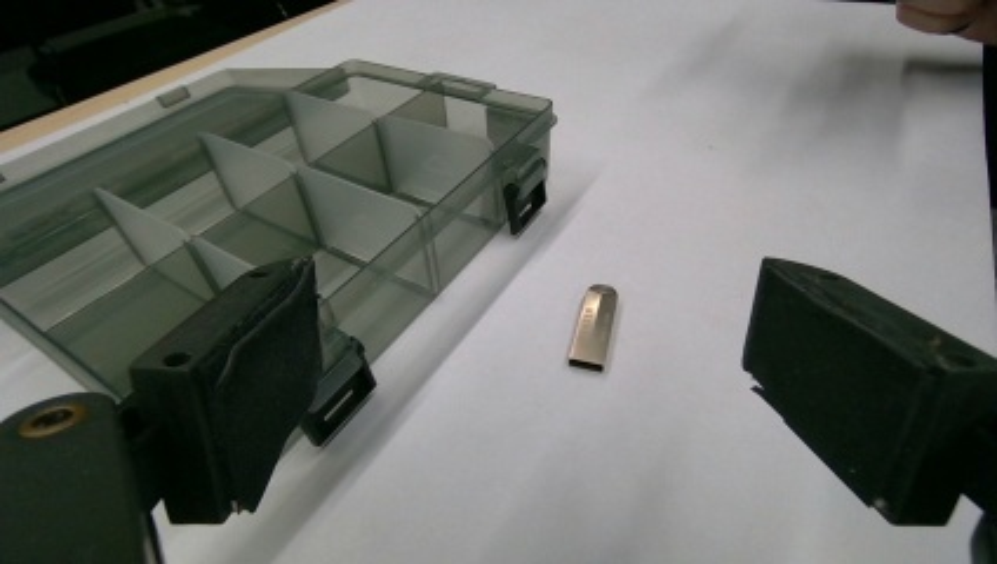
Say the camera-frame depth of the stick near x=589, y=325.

That's 0.19 m.

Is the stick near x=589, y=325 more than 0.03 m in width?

No

